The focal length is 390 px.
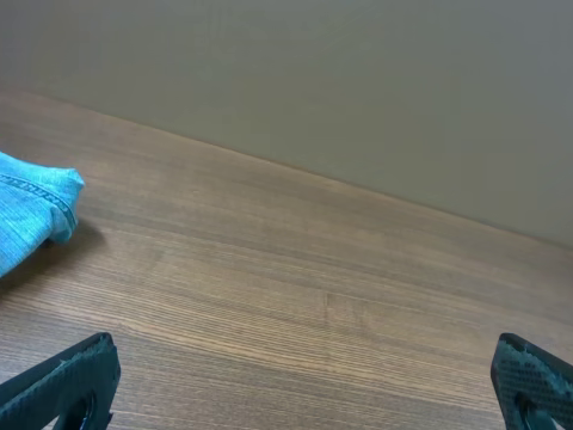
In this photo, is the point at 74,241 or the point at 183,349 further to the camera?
the point at 74,241

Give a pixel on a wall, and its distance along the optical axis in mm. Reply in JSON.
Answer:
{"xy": [404, 83], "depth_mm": 537}

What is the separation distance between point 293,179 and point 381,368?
1.070 ft

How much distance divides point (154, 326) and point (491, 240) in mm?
528

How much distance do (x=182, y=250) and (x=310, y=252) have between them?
0.140 m

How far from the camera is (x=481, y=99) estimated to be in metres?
0.542

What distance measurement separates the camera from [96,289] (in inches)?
12.28

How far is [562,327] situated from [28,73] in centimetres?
79.0

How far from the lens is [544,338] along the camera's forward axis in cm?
42.0

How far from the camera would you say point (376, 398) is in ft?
0.967

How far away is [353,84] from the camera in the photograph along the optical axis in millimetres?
544

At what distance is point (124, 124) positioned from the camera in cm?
58.0

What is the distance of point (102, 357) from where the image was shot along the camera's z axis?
91mm

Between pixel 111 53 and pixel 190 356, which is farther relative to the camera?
pixel 111 53

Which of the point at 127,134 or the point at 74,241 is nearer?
the point at 74,241

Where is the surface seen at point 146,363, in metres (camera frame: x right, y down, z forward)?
(-0.096, 0.102, 0.270)

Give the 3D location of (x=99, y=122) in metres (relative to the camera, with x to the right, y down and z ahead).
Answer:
(-0.264, -0.131, 0.564)

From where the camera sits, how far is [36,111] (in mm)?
539
